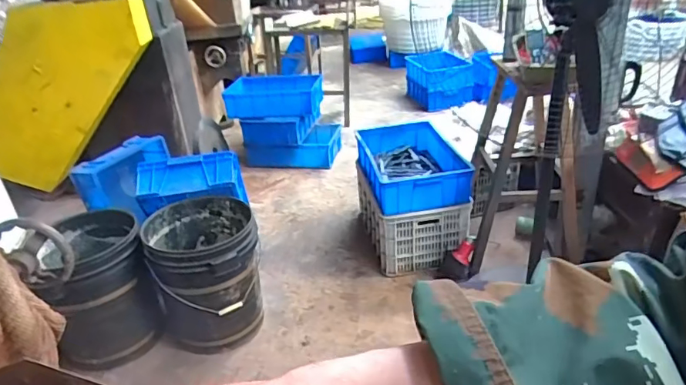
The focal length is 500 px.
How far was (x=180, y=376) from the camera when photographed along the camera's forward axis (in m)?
1.69

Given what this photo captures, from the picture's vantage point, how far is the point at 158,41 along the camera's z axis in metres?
2.58

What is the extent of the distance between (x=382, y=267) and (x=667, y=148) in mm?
1108

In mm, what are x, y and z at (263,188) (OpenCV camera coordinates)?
(-468, -25, 2945)

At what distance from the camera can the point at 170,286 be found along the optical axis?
1.57 metres

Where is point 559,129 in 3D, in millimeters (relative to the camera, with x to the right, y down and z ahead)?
(595, -172, 1362)

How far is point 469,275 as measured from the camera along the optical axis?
6.530ft

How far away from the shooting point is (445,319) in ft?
0.88

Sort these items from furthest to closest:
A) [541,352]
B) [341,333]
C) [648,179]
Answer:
[341,333] → [648,179] → [541,352]

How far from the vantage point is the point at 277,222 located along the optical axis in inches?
99.00

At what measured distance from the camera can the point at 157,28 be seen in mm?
2631

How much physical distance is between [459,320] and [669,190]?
1.56 m

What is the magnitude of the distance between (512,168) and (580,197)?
1.201 feet

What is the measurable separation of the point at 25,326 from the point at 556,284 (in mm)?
540

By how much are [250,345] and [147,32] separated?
5.205 feet

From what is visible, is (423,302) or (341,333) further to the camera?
(341,333)

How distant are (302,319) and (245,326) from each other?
233 mm

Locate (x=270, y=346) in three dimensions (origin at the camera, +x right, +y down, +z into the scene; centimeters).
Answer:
(-25.2, 53.1, 171.7)

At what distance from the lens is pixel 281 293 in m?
2.02

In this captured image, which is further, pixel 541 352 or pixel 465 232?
pixel 465 232

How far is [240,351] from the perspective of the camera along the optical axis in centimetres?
169.5

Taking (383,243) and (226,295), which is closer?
(226,295)

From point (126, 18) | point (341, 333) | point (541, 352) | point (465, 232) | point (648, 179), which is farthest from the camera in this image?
point (126, 18)
